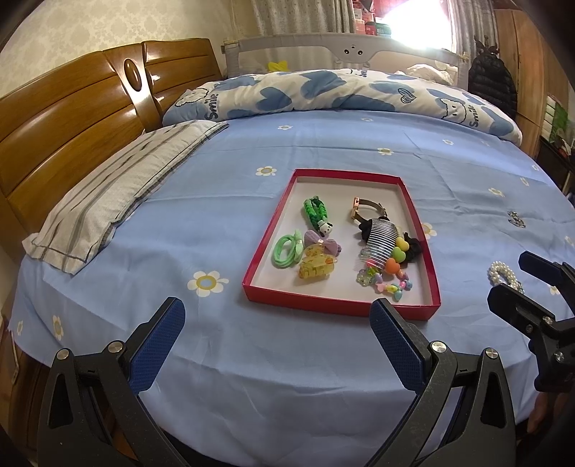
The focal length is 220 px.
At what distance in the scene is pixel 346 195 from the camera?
383 mm

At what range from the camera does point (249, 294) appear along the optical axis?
23.2 cm

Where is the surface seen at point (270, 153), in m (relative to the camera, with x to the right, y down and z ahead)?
(-0.019, -0.213, 0.545)

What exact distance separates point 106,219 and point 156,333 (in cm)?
43.7

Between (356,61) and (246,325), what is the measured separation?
1.75m

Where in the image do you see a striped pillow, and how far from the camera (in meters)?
(115, 194), 0.407 meters

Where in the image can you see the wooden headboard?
(72,119)

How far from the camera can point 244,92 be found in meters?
0.81

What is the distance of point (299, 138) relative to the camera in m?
0.61

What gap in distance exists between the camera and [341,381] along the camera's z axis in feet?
0.53

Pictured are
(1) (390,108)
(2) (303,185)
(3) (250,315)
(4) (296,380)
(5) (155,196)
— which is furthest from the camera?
(1) (390,108)

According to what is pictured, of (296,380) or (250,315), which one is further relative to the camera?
(250,315)

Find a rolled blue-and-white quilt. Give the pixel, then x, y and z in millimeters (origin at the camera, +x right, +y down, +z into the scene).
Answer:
[341, 90], at (274, -623, 767)

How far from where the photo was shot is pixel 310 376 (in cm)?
16.9

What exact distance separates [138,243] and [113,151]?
0.67m

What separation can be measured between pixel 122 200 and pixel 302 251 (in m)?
0.42

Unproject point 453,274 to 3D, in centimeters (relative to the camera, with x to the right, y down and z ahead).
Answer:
(23.7, 5.1, 22.7)

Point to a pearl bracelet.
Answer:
[503,273]

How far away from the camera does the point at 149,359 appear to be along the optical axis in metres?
0.07

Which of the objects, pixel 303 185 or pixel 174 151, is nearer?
pixel 303 185

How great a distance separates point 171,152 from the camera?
57.5 centimetres

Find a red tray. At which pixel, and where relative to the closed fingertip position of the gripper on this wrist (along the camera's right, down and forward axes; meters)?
[266, 234], offset (-0.014, -0.038, 0.156)
